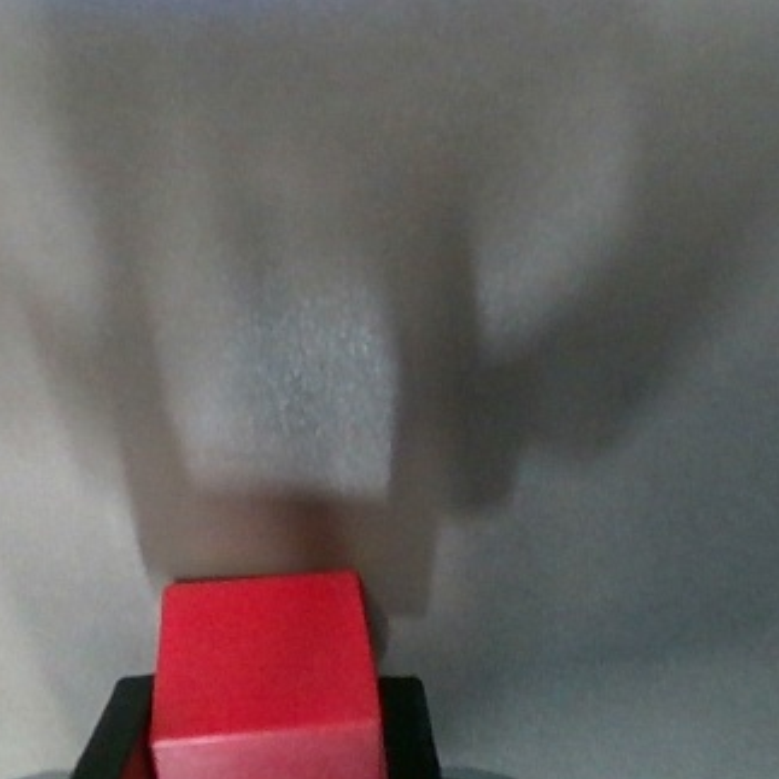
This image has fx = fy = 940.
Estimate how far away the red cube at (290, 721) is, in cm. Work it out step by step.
Actual span ≈ 3.3 cm
Opposite edges: (150, 734), (380, 714)
Apparent span = √((380 − 150)² + (734 − 714)²) = 231 px
Depth = focal length × actual span / apparent span = 940 × 3.3 / 231 = 13.4 cm
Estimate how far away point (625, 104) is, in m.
0.128
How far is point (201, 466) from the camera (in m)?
0.161
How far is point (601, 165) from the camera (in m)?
0.132
